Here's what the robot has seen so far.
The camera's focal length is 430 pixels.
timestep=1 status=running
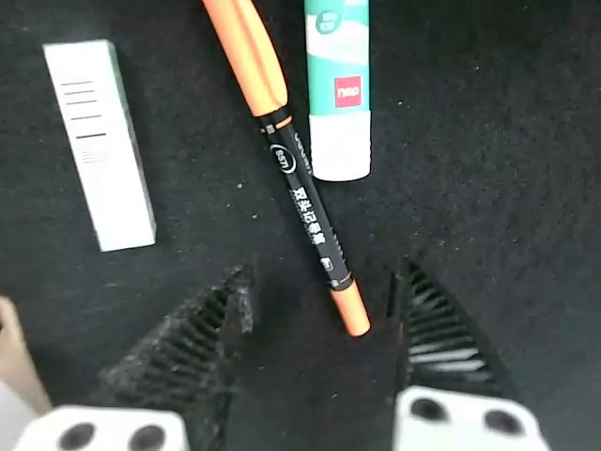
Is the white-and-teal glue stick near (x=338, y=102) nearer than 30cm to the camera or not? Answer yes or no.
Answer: yes
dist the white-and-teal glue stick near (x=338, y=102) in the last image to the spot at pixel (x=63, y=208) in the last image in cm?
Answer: Approximately 9.6cm.
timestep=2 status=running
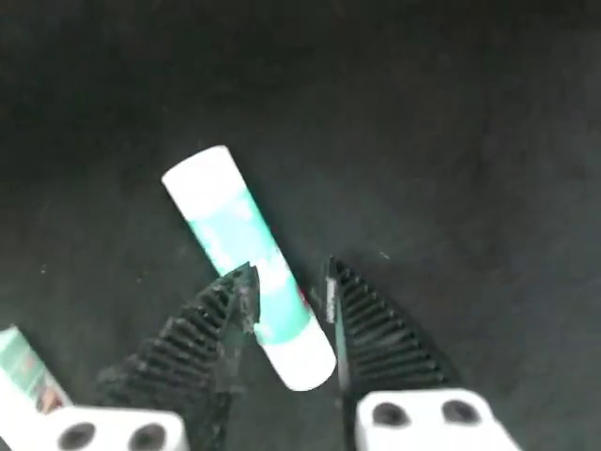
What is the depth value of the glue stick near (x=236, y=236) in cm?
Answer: 13.4cm.
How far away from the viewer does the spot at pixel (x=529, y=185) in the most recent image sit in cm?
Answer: Close to 14.4cm.
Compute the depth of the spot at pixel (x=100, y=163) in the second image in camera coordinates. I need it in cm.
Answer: Maybe 13.0cm.
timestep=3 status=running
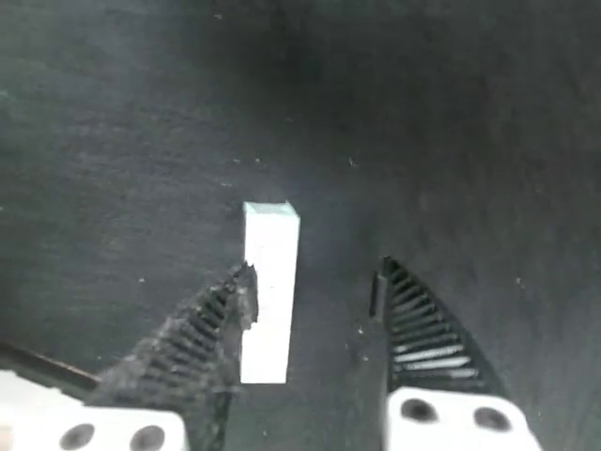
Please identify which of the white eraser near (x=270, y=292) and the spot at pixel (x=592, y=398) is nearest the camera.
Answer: Should be the white eraser near (x=270, y=292).
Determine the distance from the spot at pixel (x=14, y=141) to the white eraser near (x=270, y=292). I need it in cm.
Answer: They're about 8.7cm apart.
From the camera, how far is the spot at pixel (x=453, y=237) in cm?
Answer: 15.9cm, roughly.
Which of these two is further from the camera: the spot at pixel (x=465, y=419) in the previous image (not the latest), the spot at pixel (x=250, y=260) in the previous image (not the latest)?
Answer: My answer is the spot at pixel (x=250, y=260) in the previous image (not the latest).
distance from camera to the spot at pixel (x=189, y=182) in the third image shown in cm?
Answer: Roughly 13.6cm from the viewpoint.
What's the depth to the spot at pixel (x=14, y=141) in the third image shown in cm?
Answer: 12.4cm from the camera.
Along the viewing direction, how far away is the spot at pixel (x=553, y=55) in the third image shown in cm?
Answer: Depth: 14.5cm.
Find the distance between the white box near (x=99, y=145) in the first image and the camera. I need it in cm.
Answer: About 12.7cm from the camera.
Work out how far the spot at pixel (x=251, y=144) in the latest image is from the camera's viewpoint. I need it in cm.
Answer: It's about 13.6cm away.
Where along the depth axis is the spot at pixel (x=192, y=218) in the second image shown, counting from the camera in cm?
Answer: The spot at pixel (x=192, y=218) in the second image shown sits about 13.2cm away.
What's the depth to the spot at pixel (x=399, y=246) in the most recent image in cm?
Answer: Estimated at 15.6cm.
